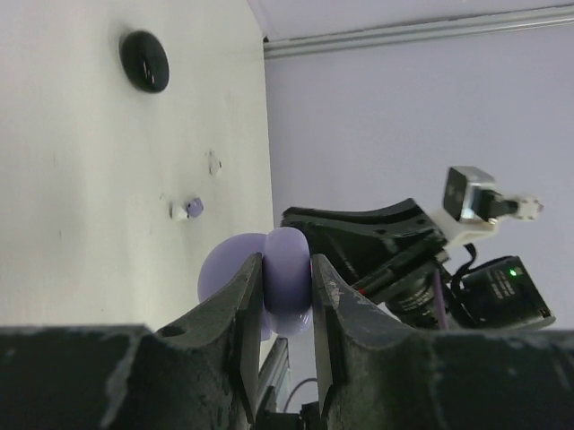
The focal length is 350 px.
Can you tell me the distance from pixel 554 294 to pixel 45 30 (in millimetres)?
1004

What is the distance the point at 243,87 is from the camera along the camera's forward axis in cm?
62.5

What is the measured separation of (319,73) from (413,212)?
0.65 metres

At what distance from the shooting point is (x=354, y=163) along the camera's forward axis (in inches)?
33.73

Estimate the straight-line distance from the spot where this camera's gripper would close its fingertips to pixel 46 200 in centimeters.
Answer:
14.6

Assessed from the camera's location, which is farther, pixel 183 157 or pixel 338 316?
pixel 183 157

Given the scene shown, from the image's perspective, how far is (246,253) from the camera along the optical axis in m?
0.16

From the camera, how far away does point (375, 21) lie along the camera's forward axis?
0.79m

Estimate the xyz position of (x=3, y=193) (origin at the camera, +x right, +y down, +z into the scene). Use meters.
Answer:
(-0.142, -0.010, 0.170)

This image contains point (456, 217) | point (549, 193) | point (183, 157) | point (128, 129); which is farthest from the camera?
point (549, 193)

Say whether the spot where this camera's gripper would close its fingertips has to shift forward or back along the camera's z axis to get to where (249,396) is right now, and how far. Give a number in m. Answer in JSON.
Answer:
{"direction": "back", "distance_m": 0.059}

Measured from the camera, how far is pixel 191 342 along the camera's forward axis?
6.4 cm

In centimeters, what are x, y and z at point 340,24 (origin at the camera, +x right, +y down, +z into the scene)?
(10.9, -43.6, 79.7)

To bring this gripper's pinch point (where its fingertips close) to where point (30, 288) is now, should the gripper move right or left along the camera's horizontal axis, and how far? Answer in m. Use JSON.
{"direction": "left", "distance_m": 0.136}

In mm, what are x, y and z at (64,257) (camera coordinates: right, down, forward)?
(-136, 26, 206)

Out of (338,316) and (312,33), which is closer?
(338,316)

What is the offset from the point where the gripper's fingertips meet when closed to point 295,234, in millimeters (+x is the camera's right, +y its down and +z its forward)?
(4, -11, 0)

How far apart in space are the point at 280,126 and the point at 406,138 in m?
0.31

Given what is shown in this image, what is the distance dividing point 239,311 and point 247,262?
4.3cm

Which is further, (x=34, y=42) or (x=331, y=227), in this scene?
(x=331, y=227)

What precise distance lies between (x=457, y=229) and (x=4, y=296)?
0.30m

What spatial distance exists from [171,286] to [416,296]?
0.22 meters

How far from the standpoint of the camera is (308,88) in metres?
0.87

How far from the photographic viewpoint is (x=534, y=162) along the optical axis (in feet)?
2.61

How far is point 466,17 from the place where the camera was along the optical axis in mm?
785

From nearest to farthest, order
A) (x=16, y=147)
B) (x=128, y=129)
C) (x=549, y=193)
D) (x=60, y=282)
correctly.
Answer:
(x=16, y=147)
(x=60, y=282)
(x=128, y=129)
(x=549, y=193)

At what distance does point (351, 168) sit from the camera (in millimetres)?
858
